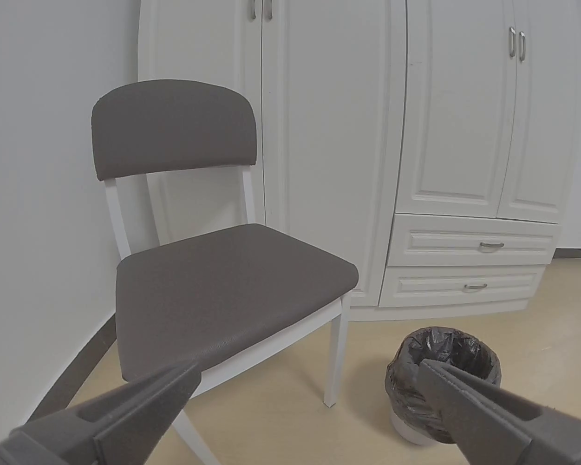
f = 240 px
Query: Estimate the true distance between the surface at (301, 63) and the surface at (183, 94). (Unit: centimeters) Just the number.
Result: 31.8
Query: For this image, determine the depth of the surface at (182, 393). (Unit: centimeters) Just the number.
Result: 7.6
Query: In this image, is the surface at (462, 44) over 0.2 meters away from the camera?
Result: Yes.
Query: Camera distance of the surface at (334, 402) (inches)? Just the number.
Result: 21.8
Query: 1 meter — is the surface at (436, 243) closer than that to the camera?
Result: Yes.
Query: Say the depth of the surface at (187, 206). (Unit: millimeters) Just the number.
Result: 748
